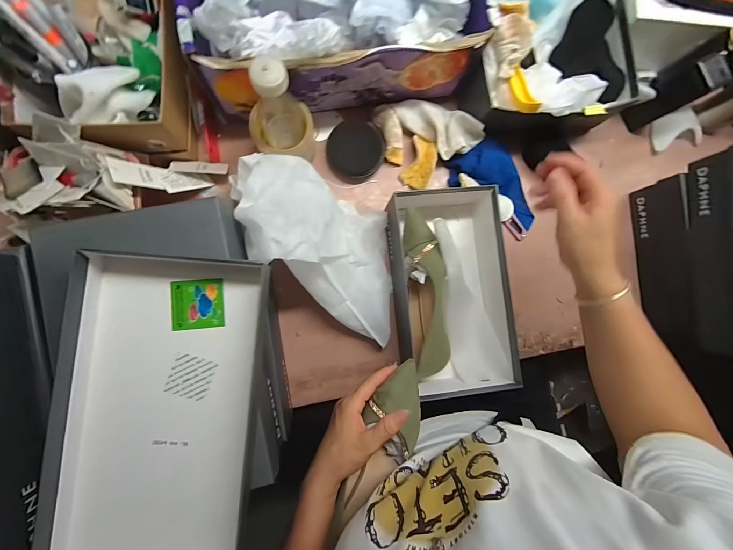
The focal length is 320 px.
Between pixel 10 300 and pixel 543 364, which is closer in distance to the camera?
pixel 10 300

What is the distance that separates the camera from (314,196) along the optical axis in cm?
39.0

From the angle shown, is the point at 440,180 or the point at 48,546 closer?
the point at 48,546

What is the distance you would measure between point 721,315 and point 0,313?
85.1cm

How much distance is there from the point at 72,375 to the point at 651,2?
0.899 meters

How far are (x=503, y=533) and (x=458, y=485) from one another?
67mm

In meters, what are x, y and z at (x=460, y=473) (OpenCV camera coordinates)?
(0.085, 0.179, 0.290)

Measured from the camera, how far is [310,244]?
14.92 inches

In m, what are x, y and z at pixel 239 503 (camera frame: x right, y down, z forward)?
(-0.109, 0.197, 0.278)

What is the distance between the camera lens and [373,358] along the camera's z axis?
526mm

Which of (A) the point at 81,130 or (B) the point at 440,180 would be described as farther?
(B) the point at 440,180

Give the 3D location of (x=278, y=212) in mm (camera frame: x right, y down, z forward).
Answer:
(-99, -70, 358)

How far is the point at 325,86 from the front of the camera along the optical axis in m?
0.475

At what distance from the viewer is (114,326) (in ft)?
1.057

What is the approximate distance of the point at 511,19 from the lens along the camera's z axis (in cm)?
44.3

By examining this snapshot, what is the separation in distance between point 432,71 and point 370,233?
26.0cm

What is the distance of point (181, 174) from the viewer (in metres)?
0.486

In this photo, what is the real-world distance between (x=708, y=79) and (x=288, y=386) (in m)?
0.789

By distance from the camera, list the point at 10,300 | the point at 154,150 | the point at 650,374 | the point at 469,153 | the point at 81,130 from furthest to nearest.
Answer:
the point at 469,153, the point at 154,150, the point at 81,130, the point at 650,374, the point at 10,300

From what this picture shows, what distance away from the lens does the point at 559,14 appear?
1.775ft

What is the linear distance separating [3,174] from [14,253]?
21.6 cm

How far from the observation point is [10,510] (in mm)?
257

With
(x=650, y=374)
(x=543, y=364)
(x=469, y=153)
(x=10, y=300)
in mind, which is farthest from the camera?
(x=543, y=364)
